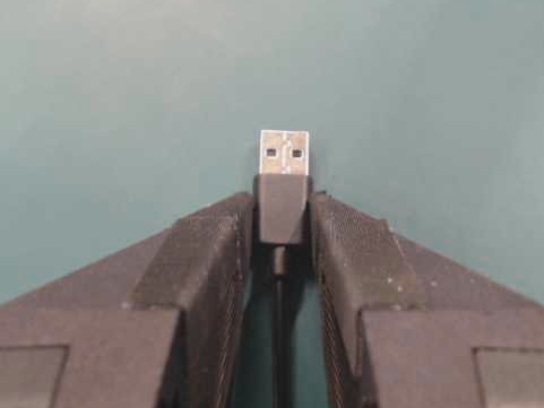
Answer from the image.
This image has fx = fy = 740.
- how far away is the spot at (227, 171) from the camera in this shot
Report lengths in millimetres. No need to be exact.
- 160 mm
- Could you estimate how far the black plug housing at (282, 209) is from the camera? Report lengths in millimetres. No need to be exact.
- 164 mm
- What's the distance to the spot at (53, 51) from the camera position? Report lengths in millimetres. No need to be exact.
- 169 mm
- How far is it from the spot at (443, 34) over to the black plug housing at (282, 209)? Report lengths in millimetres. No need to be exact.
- 56 mm
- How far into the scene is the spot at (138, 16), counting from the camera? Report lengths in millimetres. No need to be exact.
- 172 mm
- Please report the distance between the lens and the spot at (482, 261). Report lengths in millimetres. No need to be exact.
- 151 mm
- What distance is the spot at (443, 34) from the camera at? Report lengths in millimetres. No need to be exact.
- 171 mm
